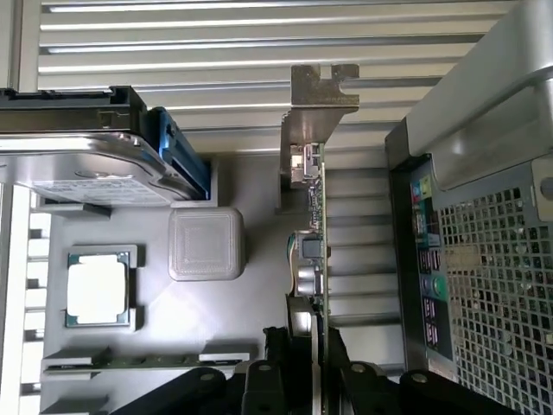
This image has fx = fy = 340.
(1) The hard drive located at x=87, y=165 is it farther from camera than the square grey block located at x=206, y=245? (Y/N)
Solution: Y
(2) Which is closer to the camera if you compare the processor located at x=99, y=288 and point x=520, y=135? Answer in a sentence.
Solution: Between the processor located at x=99, y=288 and point x=520, y=135, the one more in the foreground is point x=520, y=135.
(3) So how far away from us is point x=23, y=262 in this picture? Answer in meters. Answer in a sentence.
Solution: Along the camera's viewing axis, point x=23, y=262 is 0.274 meters out.
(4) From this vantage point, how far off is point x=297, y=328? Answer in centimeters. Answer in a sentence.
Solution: The depth of point x=297, y=328 is 13.3 centimeters.
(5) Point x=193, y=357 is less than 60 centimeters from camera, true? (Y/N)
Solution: Y
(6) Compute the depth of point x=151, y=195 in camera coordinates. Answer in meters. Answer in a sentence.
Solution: The camera sees point x=151, y=195 at a depth of 0.221 meters.
